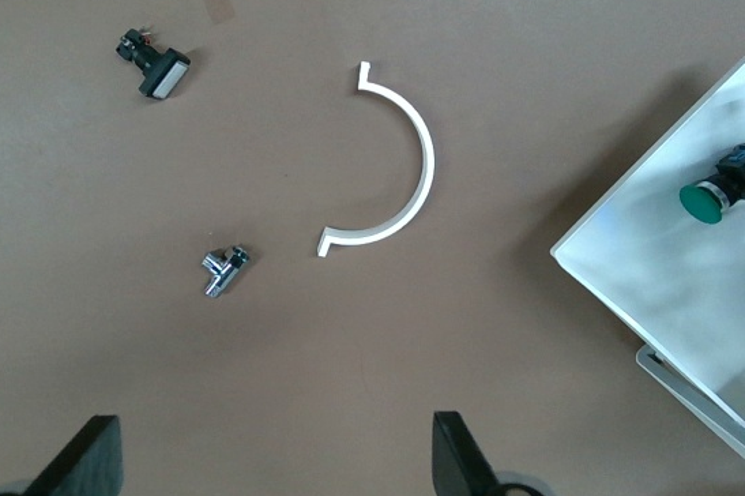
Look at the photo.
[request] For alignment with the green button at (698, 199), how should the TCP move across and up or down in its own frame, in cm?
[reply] Move 33.1 cm to the right and 5.9 cm up.
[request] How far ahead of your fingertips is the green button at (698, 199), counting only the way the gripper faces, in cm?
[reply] It's 28.0 cm.
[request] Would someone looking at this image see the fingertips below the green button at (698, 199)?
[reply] Yes.
